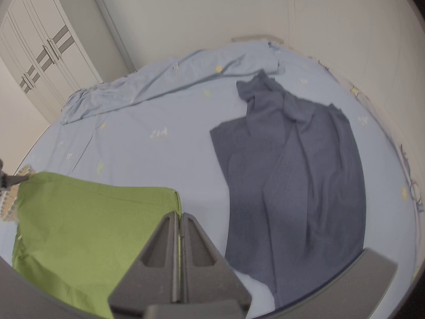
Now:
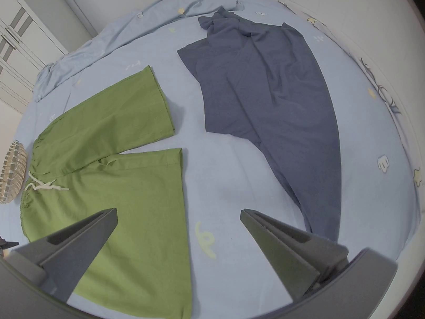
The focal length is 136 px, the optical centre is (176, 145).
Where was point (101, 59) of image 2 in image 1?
[129, 107]
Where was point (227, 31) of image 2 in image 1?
[270, 113]
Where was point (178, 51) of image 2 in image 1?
[211, 132]
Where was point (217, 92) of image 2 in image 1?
[247, 214]
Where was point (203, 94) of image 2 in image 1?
[231, 212]
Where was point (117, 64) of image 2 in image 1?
[143, 123]
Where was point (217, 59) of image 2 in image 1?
[255, 158]
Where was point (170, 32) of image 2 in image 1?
[205, 95]
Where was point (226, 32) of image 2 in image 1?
[269, 115]
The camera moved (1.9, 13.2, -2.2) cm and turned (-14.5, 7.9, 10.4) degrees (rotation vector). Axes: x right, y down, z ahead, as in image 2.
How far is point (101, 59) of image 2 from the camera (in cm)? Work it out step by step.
Match in image 1: (129, 107)
Lens distortion: too large to triangulate
Estimated depth ≈ 49.4 cm
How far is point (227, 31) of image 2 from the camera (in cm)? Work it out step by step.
Match in image 1: (270, 113)
Lens distortion: too large to triangulate
Estimated depth ≈ 28.6 cm
